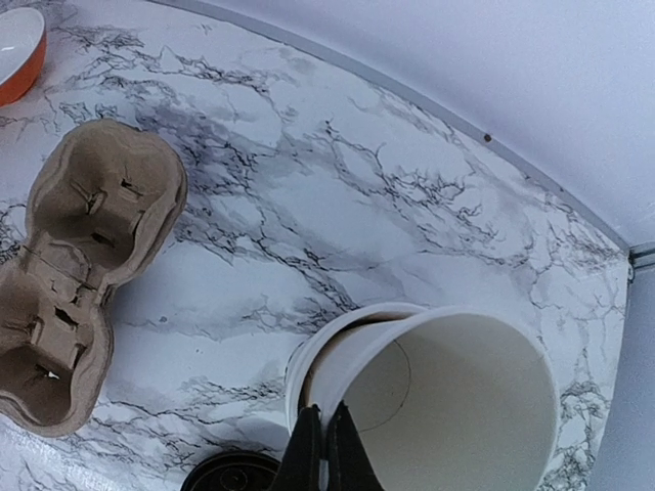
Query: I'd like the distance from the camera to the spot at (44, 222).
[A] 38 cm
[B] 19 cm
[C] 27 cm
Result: [B] 19 cm
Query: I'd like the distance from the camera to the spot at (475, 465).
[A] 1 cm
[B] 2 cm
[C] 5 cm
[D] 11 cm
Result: [D] 11 cm
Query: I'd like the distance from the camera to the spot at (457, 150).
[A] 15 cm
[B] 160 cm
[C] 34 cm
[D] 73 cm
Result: [C] 34 cm
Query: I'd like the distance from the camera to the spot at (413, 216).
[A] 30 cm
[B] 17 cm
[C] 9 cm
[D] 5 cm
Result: [A] 30 cm
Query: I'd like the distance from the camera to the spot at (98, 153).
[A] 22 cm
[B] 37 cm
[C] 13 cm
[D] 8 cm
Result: [A] 22 cm
